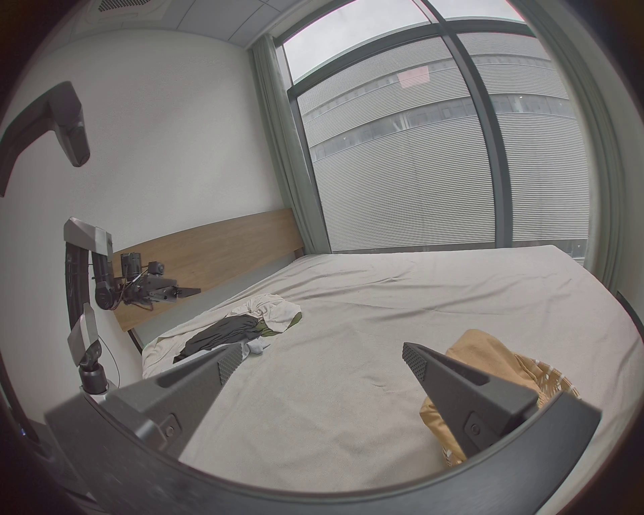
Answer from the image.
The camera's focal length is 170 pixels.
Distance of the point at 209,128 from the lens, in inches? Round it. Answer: 40in or so.
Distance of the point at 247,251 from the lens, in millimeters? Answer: It's 1204mm away.
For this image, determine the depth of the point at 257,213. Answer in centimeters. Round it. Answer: Around 130cm.
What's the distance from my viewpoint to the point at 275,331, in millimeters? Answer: 614mm.
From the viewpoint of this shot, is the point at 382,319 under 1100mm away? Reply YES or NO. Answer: YES
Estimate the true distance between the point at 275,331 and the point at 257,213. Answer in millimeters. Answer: 987mm
